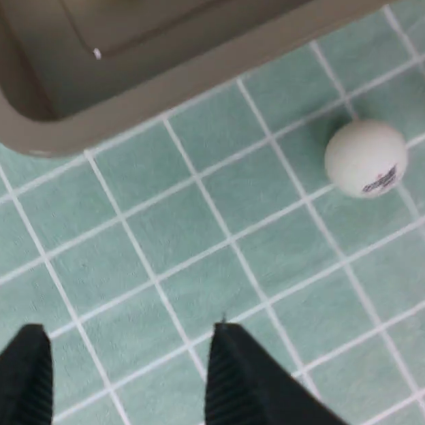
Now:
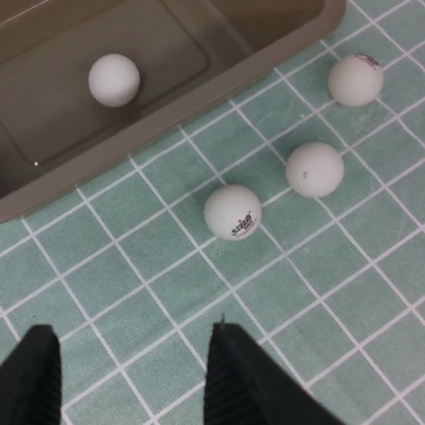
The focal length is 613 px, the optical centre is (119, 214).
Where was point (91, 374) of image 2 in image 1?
[151, 349]
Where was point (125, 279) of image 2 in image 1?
[205, 230]
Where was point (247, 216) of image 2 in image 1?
[391, 171]
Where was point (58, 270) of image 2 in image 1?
[119, 208]
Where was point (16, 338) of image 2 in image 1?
[59, 290]
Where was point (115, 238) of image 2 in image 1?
[197, 173]
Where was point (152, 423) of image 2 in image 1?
hidden
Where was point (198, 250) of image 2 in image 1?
[305, 202]
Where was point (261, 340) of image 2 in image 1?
[371, 332]
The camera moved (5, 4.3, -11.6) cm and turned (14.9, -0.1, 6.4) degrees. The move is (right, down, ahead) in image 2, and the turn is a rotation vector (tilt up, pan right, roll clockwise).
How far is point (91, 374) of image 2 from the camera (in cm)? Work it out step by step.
In image 1: (151, 349)
Lens distortion: small
Corrected for the turn = (151, 349) rotated by (-14.9, 0.1, -6.4) degrees = (181, 525)
Disparity in y = 525 - 374 = 151 px
Pixels from centre = 525 - 214 = 311 px
Depth = (focal length * move down - pixels from centre * move ahead) / disparity = (613 * 4.3 - 311 * (-11.6)) / 151 = (2635.9 - (-3607.6)) / 151 = 6243.5 / 151 = 41.3 cm
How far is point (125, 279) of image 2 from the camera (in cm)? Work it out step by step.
In image 1: (205, 230)
Lens distortion: small
Corrected for the turn = (205, 230) rotated by (-14.9, 0.1, -6.4) degrees = (220, 384)
Disparity in y = 384 - 279 = 105 px
Pixels from centre = 384 - 214 = 170 px
Depth = (focal length * move down - pixels from centre * move ahead) / disparity = (613 * 4.3 - 170 * (-11.6)) / 105 = (2635.9 - (-1972)) / 105 = 4607.9 / 105 = 43.9 cm
